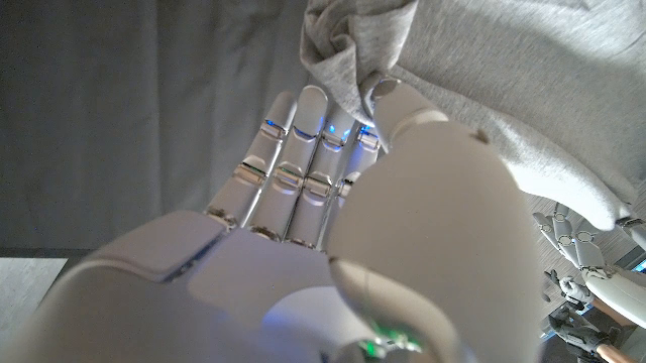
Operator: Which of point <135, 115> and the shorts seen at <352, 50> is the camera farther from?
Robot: Point <135, 115> is the more distant one.
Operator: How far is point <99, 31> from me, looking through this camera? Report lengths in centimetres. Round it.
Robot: Its depth is about 38 cm.
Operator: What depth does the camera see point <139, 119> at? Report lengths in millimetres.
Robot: About 463 mm from the camera.
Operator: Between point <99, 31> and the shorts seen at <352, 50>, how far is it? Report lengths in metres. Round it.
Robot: They're about 0.52 m apart.
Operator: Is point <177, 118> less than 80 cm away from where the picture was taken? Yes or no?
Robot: Yes.
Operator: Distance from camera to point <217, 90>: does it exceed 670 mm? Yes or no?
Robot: No.
